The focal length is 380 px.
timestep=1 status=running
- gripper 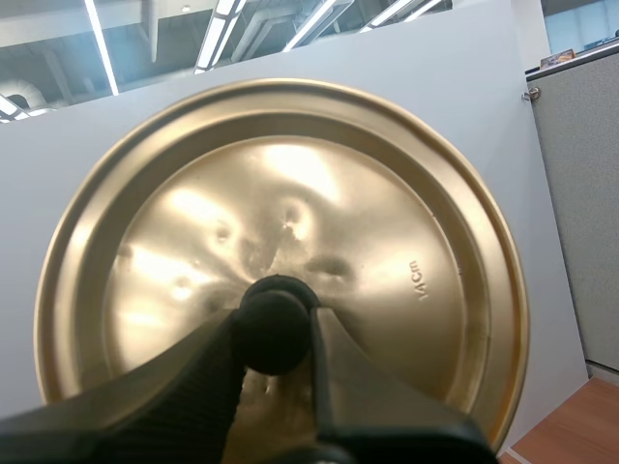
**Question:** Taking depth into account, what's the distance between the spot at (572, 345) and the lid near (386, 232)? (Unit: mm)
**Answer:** approx. 832 millimetres

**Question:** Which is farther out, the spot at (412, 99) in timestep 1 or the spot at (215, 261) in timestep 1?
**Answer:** the spot at (412, 99) in timestep 1

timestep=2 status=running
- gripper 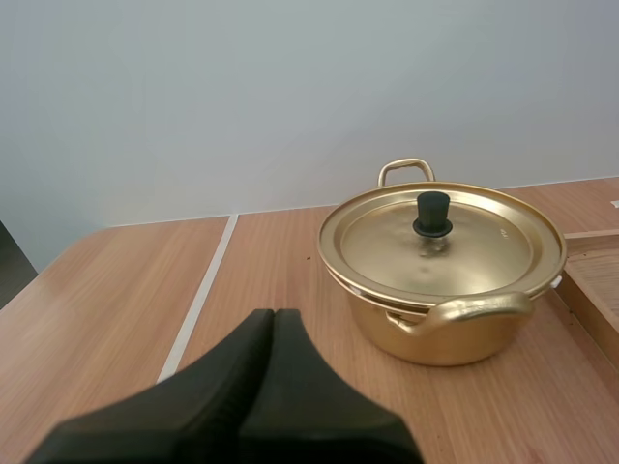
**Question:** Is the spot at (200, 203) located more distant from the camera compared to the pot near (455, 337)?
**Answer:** yes

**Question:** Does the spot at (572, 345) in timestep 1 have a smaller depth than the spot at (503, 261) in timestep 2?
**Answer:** no

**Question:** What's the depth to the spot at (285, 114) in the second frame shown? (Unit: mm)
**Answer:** approx. 439 millimetres

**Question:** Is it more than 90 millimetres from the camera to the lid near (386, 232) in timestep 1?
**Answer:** yes

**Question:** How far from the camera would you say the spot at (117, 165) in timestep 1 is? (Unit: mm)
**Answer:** approx. 147 millimetres

